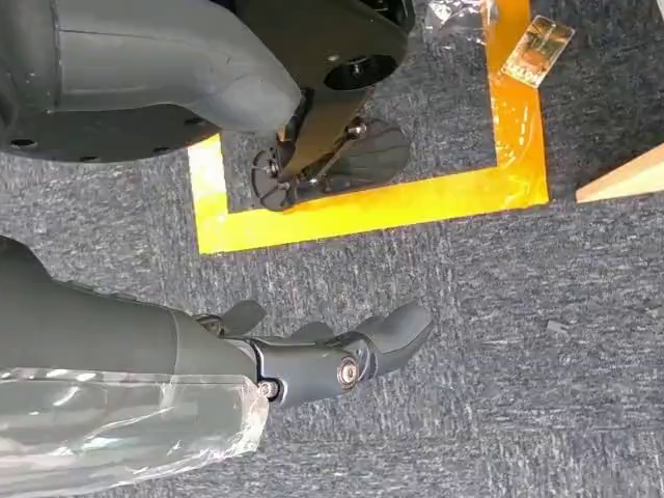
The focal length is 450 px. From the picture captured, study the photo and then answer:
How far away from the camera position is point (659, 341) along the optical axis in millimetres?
563

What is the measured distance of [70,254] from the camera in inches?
31.01

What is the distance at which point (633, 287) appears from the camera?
1.872 feet

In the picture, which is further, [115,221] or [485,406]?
[115,221]

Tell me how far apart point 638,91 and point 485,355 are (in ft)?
1.253

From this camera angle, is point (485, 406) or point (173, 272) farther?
point (173, 272)

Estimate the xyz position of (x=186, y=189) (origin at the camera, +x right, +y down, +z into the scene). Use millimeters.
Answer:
(-242, -99, 732)

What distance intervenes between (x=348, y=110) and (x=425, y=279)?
328 millimetres

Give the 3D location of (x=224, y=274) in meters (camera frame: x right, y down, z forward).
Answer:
(-0.173, 0.041, 0.713)

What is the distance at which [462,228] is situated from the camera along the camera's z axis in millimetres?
622

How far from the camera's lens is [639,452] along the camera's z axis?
566 millimetres

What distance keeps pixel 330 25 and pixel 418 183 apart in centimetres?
41.8

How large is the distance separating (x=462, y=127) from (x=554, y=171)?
5.18 inches

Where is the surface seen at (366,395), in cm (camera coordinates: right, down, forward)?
(4.9, 21.3, 65.3)

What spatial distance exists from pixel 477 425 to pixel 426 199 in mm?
315

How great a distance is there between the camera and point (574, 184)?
1.928 feet

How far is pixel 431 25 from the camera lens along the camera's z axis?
0.629 m

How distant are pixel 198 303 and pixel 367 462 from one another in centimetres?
35.6

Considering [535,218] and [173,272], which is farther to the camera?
[173,272]

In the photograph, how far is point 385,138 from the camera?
638 mm

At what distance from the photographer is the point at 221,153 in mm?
716
